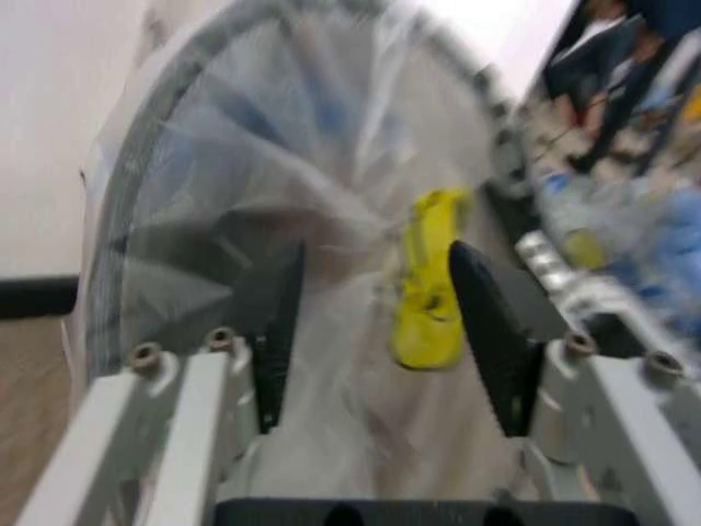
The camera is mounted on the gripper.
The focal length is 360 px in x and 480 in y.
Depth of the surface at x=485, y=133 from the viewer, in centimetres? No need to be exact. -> 22
